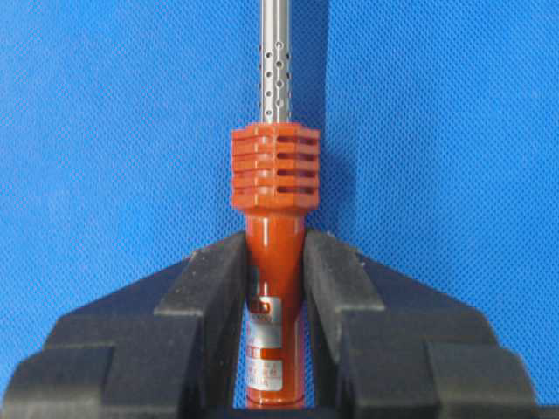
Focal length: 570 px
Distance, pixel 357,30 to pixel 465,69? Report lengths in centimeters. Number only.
3.1

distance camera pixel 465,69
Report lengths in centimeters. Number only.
15.3

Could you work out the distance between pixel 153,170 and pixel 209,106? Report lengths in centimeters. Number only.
2.3

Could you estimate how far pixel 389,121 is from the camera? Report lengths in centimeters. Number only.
15.4

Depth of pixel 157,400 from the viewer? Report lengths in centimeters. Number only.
6.7

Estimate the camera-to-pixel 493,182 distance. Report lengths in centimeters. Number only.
15.3

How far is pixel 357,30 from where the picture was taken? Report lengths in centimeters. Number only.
15.4

